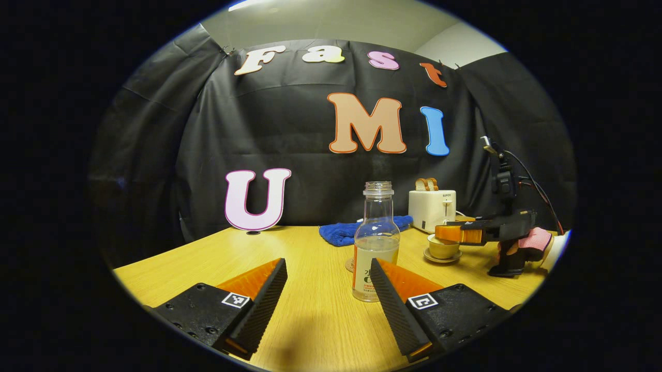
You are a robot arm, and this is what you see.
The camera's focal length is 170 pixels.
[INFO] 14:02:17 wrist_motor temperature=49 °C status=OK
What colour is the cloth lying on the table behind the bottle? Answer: Blue
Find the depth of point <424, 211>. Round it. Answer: 49 centimetres.
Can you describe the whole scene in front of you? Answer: I see a wooden table in front of a black curtain, with large decorative letters on and around the curtain. On the table are a clear bottle, a bunched-up cloth, a toaster holding bread, and a small cup on a saucer. My two gripper fingers reach in from the bottom, and another black and orange device is on the right.
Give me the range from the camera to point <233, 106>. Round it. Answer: 62 centimetres.
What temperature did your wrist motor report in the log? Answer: 49 °C
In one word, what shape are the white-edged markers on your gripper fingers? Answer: Square
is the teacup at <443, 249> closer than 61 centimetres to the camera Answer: Yes.
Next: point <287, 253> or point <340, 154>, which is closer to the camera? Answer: Point <287, 253>.
